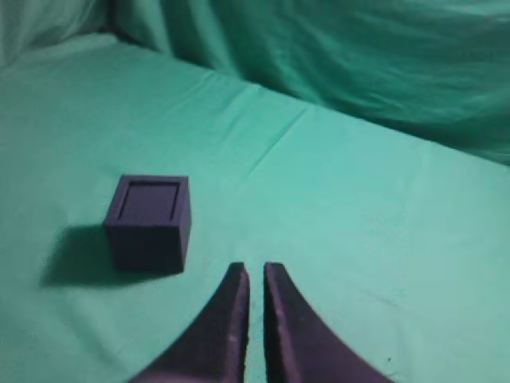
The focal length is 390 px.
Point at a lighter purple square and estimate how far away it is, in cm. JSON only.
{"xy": [149, 202], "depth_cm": 45.6}
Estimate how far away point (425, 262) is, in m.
0.51
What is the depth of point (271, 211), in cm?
56.5
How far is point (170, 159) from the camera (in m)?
0.64
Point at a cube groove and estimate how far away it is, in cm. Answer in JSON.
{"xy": [145, 234], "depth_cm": 43.6}
